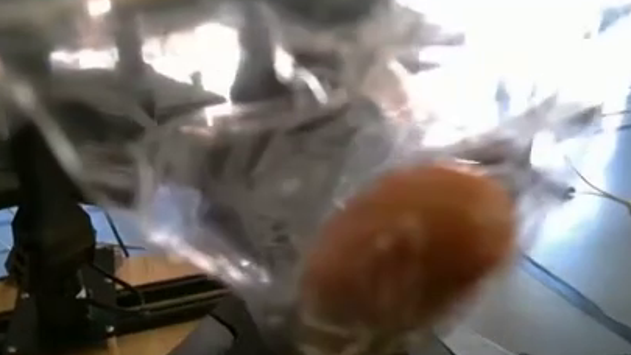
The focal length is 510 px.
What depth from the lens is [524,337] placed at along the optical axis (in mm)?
1893

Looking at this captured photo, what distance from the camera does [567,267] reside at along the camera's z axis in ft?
7.577

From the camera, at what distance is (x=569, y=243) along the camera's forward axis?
2509mm

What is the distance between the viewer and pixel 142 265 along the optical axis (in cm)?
71.5

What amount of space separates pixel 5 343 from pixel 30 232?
0.453 feet

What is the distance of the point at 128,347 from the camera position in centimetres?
56.7

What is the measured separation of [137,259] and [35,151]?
28.1 centimetres

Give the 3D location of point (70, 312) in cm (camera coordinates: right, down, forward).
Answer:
(-28.8, 15.9, 56.5)

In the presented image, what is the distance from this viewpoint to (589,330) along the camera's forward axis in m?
1.917

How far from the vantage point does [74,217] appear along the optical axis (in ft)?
1.795

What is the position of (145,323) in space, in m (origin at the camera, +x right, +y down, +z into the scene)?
(-0.209, 0.179, 0.600)

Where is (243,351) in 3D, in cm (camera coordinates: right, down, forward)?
(-0.9, 2.2, 6.4)

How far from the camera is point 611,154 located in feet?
11.461

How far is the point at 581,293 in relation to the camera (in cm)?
212.2
